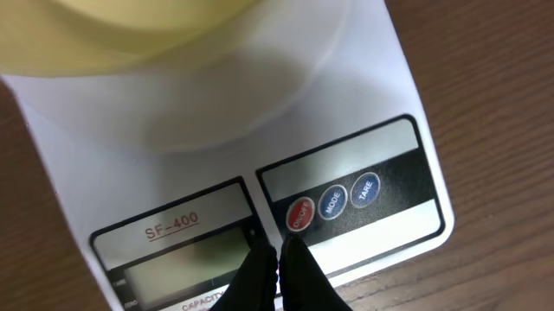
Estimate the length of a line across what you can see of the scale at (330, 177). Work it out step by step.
Physical span ≈ 15.0 cm
Opposite edges: (69, 224), (426, 120)
Apparent span = √((426 - 69)² + (224 - 120)²) = 372 px
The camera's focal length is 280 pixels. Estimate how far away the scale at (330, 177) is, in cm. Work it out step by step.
Distance = focal length · physical span / apparent span = 280 · 15.0 / 372 = 11.3 cm
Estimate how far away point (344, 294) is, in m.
0.14
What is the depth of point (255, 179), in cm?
11.3
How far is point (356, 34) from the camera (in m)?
0.11
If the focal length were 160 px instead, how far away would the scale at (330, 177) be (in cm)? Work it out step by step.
Distance = focal length · physical span / apparent span = 160 · 15.0 / 372 = 6.5 cm
